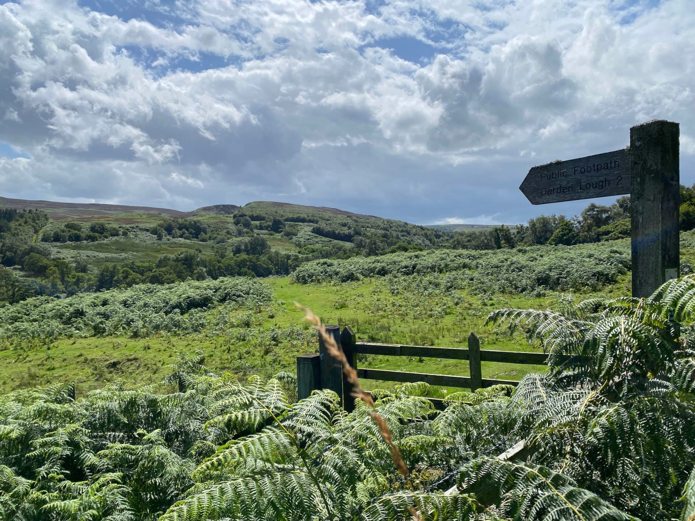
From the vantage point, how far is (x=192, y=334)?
1769 centimetres

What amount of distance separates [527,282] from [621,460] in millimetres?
20755

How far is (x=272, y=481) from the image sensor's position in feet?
5.57

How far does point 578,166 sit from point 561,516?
9.86 ft

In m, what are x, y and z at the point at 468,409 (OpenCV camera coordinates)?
(0.70, 0.86, 2.57)

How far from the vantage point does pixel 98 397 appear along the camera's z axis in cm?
444

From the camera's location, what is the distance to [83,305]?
22.0 m

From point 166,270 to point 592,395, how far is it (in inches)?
1682

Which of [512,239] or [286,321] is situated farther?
[512,239]

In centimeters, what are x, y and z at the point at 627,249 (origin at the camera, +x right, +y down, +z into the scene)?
(1568, -62, 2491)

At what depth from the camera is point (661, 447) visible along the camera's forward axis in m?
1.51

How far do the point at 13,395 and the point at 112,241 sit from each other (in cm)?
7185

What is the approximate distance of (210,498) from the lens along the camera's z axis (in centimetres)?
164

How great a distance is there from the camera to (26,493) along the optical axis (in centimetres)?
291

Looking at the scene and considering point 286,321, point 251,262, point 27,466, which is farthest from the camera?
point 251,262

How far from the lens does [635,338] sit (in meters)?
1.82

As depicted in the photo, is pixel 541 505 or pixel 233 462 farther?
pixel 233 462

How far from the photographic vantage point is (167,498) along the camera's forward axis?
3.02 meters

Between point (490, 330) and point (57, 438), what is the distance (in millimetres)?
11766

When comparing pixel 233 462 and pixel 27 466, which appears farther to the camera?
pixel 27 466

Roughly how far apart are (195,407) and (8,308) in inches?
947

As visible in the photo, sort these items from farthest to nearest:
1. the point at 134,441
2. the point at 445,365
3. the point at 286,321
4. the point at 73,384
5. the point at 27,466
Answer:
1. the point at 286,321
2. the point at 445,365
3. the point at 73,384
4. the point at 134,441
5. the point at 27,466

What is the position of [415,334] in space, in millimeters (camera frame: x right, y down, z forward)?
(2181, 2391, 14383)
